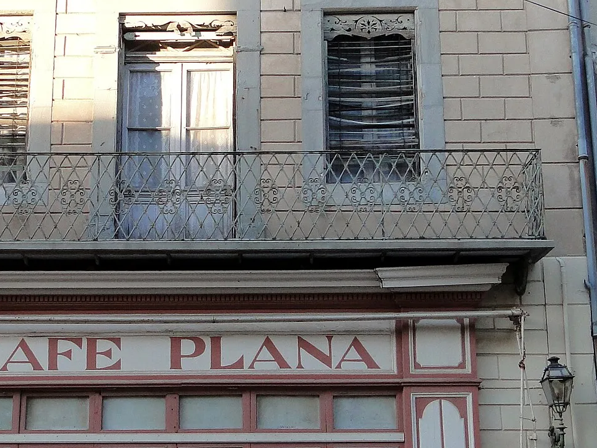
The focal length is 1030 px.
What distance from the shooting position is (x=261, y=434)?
8929 mm

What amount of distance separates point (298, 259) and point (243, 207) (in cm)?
78

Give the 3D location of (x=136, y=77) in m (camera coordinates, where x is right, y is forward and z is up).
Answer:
(-1.62, 10.25, 1.45)

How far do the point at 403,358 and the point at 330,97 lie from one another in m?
2.74

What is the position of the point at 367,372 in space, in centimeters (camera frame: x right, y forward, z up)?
(61, 906, -131)

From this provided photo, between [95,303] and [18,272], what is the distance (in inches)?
28.5

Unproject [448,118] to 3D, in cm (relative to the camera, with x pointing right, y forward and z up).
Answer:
(142, 991, 99)

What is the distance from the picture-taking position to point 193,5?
10.2 m

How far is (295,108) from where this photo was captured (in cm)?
987

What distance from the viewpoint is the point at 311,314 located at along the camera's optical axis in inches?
359

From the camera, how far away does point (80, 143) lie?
9.74m

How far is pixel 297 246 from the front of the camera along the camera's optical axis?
8.81m

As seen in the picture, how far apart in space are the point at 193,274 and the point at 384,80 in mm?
2850

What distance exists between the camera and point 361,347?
9132 millimetres

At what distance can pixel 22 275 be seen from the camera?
897 centimetres

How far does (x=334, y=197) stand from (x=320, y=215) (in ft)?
0.79

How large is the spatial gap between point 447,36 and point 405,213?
1.88 m

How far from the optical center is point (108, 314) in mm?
9074
